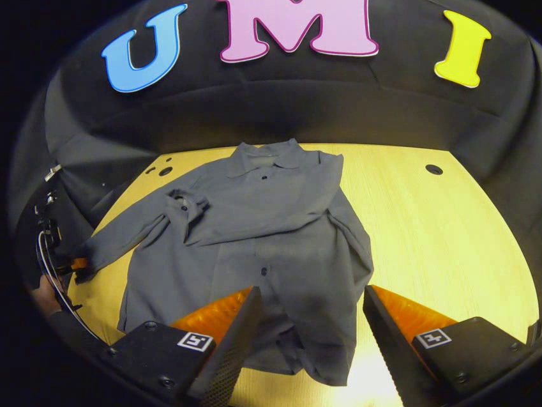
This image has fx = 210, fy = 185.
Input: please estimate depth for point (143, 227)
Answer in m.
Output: 0.425 m
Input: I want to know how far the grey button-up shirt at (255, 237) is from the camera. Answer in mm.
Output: 360 mm
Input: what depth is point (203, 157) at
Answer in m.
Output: 0.680 m
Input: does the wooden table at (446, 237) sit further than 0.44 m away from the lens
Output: nope
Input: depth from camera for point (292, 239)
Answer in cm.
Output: 34.2 cm
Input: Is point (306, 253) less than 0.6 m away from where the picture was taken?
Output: yep
